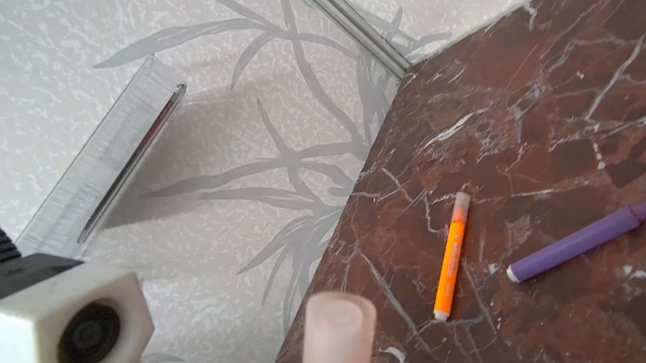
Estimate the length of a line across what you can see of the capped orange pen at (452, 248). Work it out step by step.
True size ≈ 13.6 cm
Opposite edges: (440, 321), (463, 191)
Apparent size = √((463 − 440)² + (321 − 191)²) = 132 px
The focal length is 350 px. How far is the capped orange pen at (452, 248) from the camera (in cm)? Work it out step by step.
Distance = focal length × true size ÷ apparent size = 350 × 13.6 ÷ 132 = 36.1 cm
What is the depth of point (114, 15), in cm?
55.1
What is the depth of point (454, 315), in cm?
34.3
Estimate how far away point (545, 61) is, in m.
0.403
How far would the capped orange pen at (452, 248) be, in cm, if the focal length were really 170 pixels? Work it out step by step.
Distance = focal length × true size ÷ apparent size = 170 × 13.6 ÷ 132 = 17.5 cm
